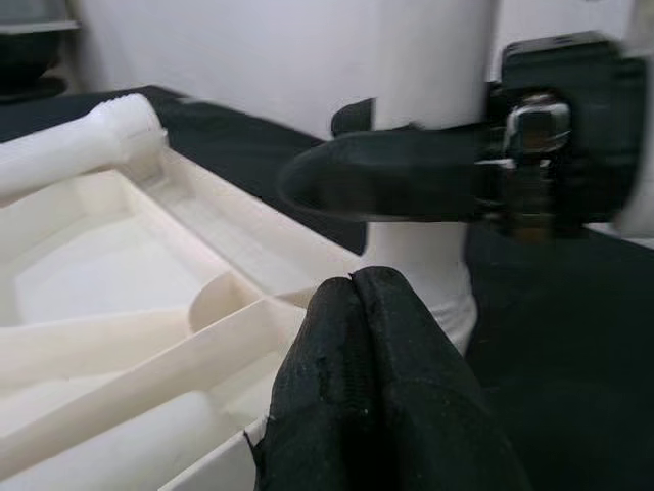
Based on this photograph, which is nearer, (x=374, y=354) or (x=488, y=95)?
(x=374, y=354)

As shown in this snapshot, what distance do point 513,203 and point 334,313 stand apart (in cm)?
6.5

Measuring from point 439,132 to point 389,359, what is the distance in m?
0.07

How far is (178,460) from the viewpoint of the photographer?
13.4 centimetres

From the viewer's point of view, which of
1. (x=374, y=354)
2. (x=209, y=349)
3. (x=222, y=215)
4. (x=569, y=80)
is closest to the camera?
(x=374, y=354)

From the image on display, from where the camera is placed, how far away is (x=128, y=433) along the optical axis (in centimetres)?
14.2

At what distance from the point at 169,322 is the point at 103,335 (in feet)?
0.10

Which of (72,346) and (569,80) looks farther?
(72,346)

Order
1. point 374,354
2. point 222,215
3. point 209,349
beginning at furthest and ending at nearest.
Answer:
point 222,215 > point 209,349 > point 374,354

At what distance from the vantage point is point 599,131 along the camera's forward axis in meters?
0.10

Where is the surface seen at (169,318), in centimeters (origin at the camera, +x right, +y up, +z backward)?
(-7.5, -3.4, -19.4)

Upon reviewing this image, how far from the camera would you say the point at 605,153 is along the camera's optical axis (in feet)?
0.33

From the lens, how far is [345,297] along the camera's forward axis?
0.260 ft

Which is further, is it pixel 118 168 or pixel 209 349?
pixel 118 168

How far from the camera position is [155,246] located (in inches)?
11.32

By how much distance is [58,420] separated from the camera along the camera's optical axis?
147mm

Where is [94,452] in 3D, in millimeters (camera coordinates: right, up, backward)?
(-77, -67, -135)

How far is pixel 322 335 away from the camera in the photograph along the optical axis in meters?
0.07

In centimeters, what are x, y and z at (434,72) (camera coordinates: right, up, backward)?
(2.8, 4.7, -11.3)

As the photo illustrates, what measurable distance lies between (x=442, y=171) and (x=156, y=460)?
0.410 feet

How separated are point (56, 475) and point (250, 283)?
0.339 feet

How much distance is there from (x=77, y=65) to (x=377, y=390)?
117.5 centimetres

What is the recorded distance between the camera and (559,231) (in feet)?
0.38
